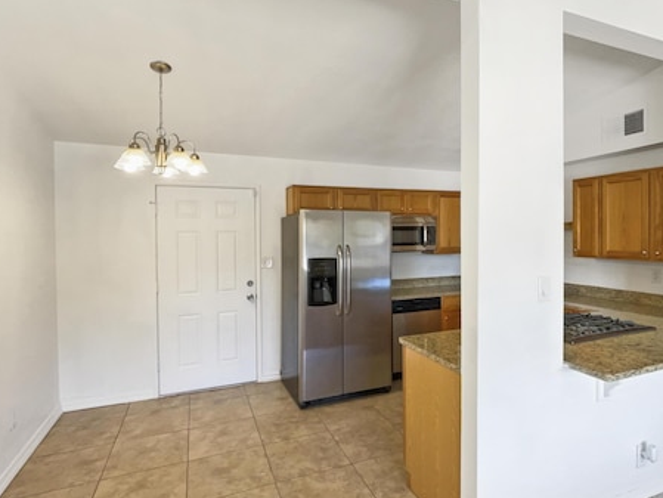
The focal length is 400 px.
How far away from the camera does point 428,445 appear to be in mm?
2069

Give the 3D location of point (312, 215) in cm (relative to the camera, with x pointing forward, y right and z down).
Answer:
(361, -14, -29)

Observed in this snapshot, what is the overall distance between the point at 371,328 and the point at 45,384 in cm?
272

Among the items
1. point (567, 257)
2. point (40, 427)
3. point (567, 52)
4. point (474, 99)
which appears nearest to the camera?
point (474, 99)

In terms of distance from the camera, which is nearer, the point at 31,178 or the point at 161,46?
the point at 161,46

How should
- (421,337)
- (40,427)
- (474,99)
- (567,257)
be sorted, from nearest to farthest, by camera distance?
(474,99)
(421,337)
(40,427)
(567,257)

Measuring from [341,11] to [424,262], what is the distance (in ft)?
10.7

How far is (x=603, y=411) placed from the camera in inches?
71.3

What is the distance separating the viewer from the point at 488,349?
1.59 m

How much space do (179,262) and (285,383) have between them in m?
1.61

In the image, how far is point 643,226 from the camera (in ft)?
9.65

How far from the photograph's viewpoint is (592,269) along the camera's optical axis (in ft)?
12.4

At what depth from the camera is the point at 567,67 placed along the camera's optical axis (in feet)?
9.45

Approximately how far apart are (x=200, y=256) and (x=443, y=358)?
9.81 feet

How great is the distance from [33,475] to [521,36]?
3779 mm

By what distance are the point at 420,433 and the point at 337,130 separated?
261cm

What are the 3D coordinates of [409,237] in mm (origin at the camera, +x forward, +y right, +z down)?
(4411, 907, -125)

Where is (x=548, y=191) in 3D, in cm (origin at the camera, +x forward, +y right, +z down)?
(170, 99, -26)

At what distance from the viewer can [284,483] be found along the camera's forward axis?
2434 mm

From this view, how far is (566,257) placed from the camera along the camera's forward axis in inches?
161

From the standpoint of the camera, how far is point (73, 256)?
3.88 metres

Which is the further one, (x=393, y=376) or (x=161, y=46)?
(x=393, y=376)

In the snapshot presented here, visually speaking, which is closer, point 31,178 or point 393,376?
point 31,178
